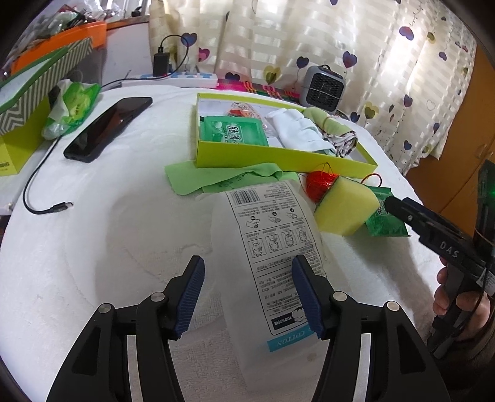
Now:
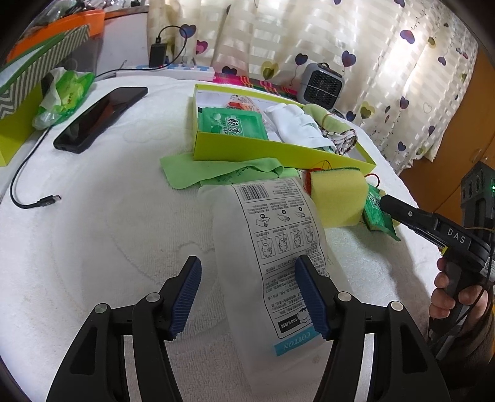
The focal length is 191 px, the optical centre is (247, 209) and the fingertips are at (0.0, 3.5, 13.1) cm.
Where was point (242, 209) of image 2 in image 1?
[233, 213]
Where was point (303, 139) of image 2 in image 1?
[303, 143]
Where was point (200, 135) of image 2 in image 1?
[201, 144]
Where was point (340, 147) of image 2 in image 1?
[341, 149]
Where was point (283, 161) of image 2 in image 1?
[283, 165]
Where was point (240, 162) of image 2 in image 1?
[240, 168]
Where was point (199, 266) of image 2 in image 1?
[202, 265]
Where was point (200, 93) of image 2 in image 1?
[202, 101]
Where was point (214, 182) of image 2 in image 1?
[216, 188]
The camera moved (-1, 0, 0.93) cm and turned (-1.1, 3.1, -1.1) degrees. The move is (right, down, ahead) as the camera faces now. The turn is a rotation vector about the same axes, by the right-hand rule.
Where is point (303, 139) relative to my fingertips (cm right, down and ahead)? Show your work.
In image 1: (303, 143)
Lens distortion: small
With the camera's turn undone = (303, 143) rotated by (1.1, -3.1, 1.1) degrees = (294, 141)
Shift in x = 294 - 303 = -9 px, too small to triangulate
Depth by eye ~ 23.2 cm
Right of the camera ~ 7.5 cm
Down from the camera ~ -9.2 cm
Offset = (right, down, depth) - fingertips = (7.5, -9.2, 23.2) - (0.0, 3.5, 13.1) = (7.5, -12.7, 10.1) cm
Between the fingers? no
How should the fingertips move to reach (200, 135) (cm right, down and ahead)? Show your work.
In image 1: (201, 144)
Lens distortion: too large to triangulate
Depth by eye ~ 15.7 cm
Right of the camera ~ -4.2 cm
Down from the camera ~ -6.6 cm
Offset = (right, down, depth) - fingertips = (-4.2, -6.6, 15.7) - (0.0, 3.5, 13.1) = (-4.2, -10.1, 2.6) cm
Between the fingers? no
